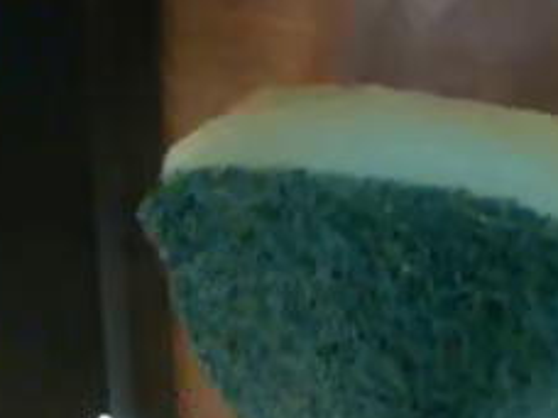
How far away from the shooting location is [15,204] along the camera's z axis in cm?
28.2

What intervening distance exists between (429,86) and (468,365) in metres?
0.144

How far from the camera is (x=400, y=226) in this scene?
76 mm

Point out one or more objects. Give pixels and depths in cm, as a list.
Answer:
- sponge [431,304]: 7.7 cm

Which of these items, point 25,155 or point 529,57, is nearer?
point 529,57

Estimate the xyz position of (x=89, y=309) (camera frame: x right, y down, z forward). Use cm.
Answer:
(-6.3, 3.5, 28.0)

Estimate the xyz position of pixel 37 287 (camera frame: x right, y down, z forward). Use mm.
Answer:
(-81, 28, 287)

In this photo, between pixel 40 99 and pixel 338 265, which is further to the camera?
pixel 40 99

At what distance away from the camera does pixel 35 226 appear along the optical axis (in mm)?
280

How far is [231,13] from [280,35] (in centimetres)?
1.6

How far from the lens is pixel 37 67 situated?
26.5cm

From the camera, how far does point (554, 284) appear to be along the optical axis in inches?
2.91

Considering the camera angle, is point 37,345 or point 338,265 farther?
point 37,345

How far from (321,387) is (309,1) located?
159 millimetres

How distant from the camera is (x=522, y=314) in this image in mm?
75

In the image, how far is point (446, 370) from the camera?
0.079 metres

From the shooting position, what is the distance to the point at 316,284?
7.9cm

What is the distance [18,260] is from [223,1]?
119mm
